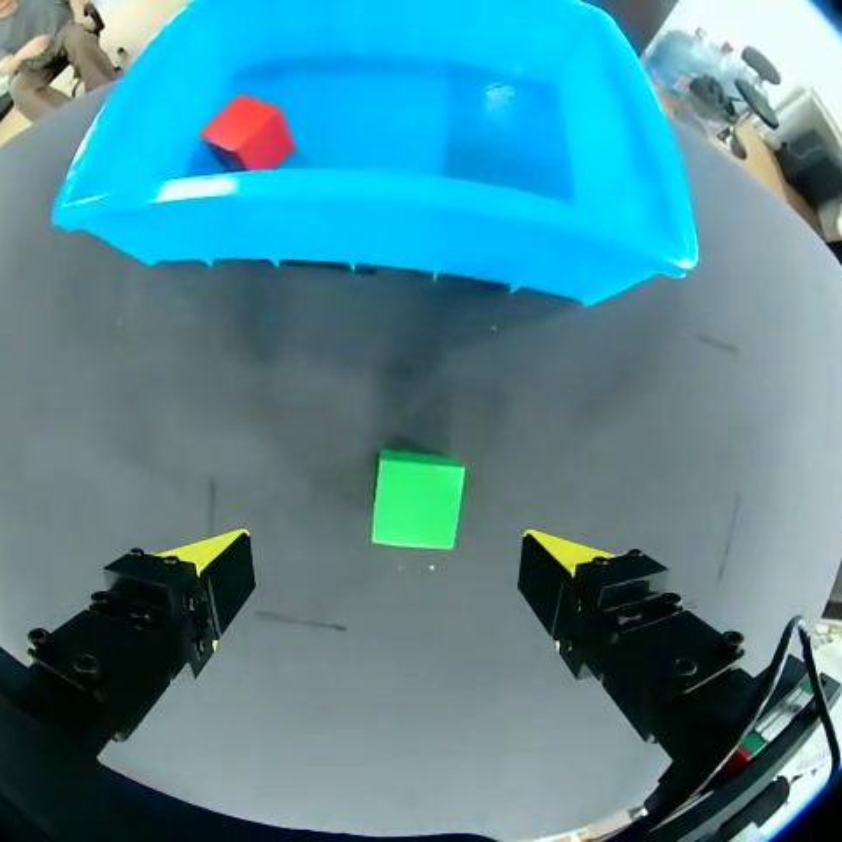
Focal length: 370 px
Operator: the green cube near [416, 504], width
Use centimetres. A rough figure will do. Number only.
Robot: 3
Operator: Estimate the camera's range to the red cube near [249, 132]. Use centimetres. A rough figure will do. Number only.
Robot: 12
Operator: What is the depth value of the green cube near [416, 504]? Use centimetres. A rough figure will do. Number only.
Robot: 12
